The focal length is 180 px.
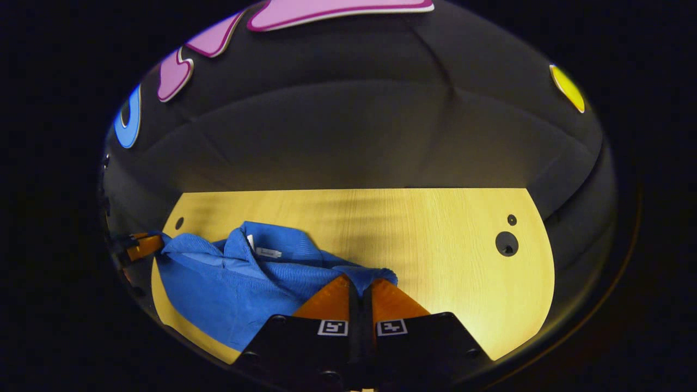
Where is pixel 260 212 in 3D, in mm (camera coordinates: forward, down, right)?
(337, 30, -192)

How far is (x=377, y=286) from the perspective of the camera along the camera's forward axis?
113 mm

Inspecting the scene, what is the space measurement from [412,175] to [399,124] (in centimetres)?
12.0

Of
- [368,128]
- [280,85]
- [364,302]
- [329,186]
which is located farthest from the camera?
[329,186]

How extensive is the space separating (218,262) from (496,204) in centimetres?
54.1

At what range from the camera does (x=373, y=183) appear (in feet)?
1.017

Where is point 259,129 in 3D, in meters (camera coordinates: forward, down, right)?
(0.187, -0.104, -0.117)

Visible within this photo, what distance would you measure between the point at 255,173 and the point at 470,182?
412 mm

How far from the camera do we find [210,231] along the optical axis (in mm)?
325

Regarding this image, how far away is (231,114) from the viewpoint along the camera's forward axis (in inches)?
6.09

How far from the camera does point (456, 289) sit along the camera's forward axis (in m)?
0.179

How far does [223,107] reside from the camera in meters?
0.141

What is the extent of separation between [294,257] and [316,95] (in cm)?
24.9

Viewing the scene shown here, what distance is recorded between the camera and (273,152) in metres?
0.234

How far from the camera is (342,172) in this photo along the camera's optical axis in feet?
0.919

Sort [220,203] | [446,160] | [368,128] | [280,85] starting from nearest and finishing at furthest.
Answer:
1. [280,85]
2. [368,128]
3. [446,160]
4. [220,203]

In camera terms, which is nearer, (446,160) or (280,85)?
(280,85)

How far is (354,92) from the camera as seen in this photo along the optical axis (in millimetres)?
139

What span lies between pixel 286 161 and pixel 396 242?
0.222 metres

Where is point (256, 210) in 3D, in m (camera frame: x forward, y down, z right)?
(0.341, 0.026, -0.204)

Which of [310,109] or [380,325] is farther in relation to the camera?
[310,109]

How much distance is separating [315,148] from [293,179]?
0.379 feet

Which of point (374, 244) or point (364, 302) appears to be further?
point (374, 244)
